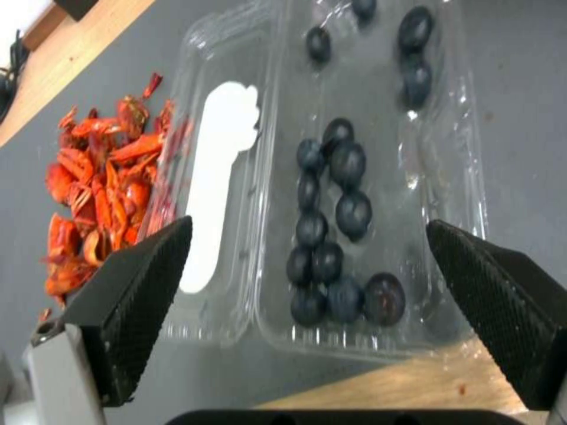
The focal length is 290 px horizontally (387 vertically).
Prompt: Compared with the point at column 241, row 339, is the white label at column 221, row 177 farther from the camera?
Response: Yes.

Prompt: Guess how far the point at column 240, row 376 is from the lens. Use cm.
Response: 16.8

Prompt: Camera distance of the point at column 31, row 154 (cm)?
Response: 42.3

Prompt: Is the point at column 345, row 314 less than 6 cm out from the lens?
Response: No.

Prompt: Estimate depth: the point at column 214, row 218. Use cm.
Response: 21.1

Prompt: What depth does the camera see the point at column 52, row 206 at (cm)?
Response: 34.2

